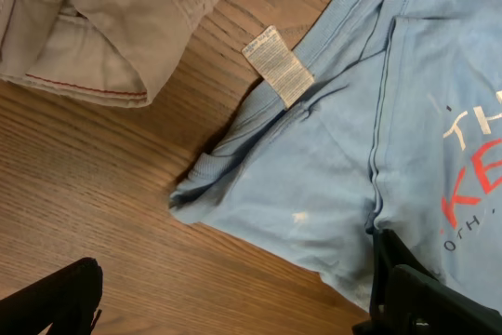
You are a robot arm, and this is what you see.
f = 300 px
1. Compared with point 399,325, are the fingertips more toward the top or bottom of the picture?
The fingertips are closer to the top edge than point 399,325.
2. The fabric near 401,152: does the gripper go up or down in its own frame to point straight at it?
Shift down.
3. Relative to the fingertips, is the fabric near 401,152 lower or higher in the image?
In the image, the fabric near 401,152 appears higher than the fingertips.
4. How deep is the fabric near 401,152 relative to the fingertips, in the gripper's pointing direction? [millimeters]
That'd be 154 millimeters.
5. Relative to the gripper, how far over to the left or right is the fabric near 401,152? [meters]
Probably 0.126 meters right.
